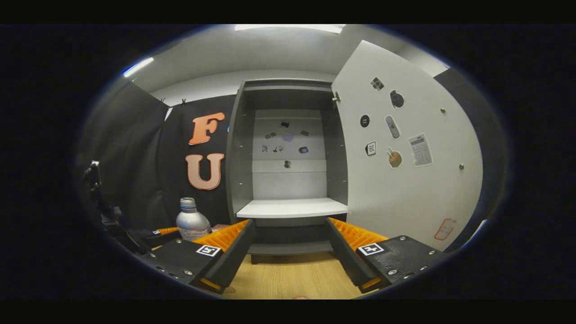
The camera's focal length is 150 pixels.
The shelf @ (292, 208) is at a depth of 51 centimeters.
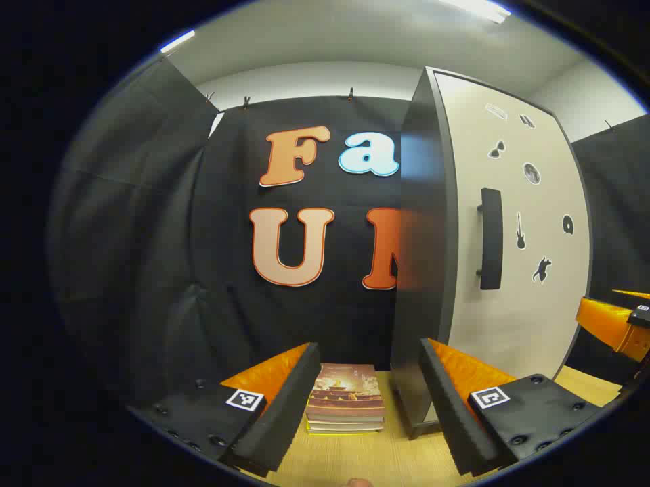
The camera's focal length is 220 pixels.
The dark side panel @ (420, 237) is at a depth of 39 centimeters.
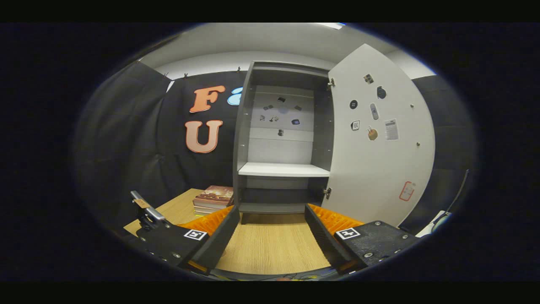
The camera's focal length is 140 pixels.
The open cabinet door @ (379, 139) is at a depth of 25 centimeters.
